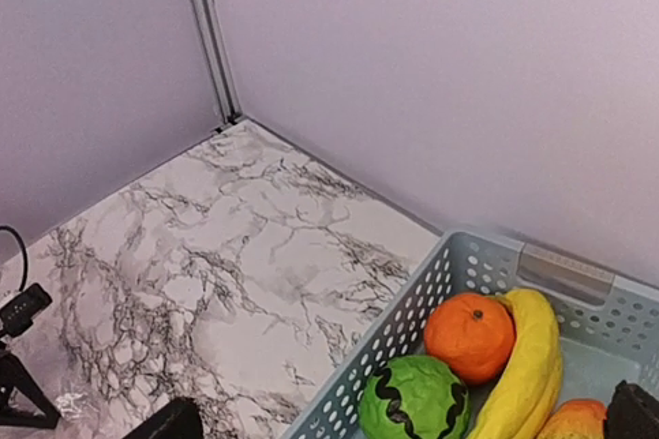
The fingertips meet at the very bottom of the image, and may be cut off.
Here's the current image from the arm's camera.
can u tell if the watermelon ball near [415, 412] is left or right of gripper
Answer in a sentence.
Measured against the claw, the watermelon ball near [415, 412] lies right.
Horizontal alignment with the blue basket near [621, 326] requires moving which way, left or right? Answer in a sentence.
To grasp the blue basket, the jaws have to slide right.
Compute the lateral displacement of the yellow banana near [536, 360] from the center of the fingertips. Use centimetres. Answer in a sentence.
To be in line with the yellow banana near [536, 360], the fingertips should slide 9.8cm right.
what is distance of the yellow banana near [536, 360] to the camera
Use centimetres. Answer in a sentence.
The yellow banana near [536, 360] has a depth from the camera of 30.8cm.
